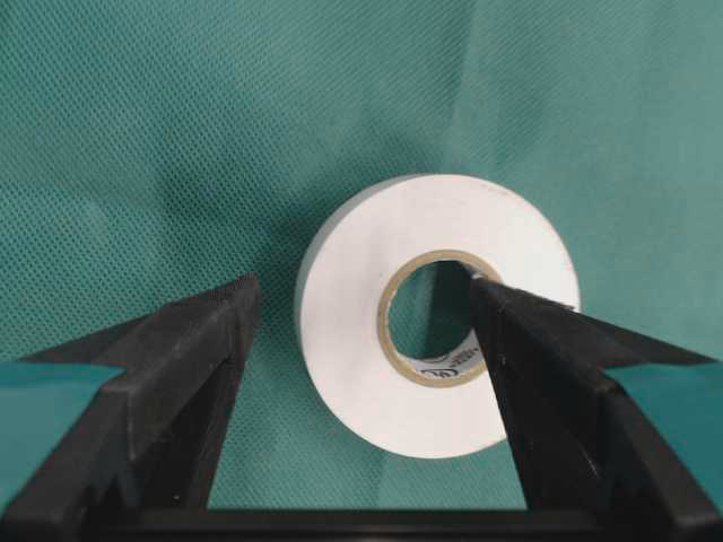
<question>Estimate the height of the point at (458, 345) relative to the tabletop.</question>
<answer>Its height is 0 centimeters.</answer>
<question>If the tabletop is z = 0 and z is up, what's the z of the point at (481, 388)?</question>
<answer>Its height is 2 centimeters.</answer>
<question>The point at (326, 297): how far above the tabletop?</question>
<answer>Its height is 2 centimeters.</answer>
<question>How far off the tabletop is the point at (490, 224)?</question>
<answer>Its height is 2 centimeters.</answer>
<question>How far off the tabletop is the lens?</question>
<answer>It's 19 centimeters up.</answer>
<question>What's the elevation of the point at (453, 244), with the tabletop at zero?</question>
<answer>Its height is 2 centimeters.</answer>
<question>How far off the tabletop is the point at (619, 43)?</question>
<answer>It's 0 centimeters up.</answer>
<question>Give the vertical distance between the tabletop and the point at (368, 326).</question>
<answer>Its height is 2 centimeters.</answer>
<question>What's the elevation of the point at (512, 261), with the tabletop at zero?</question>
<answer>Its height is 2 centimeters.</answer>
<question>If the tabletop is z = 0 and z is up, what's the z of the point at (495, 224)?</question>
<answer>Its height is 2 centimeters.</answer>
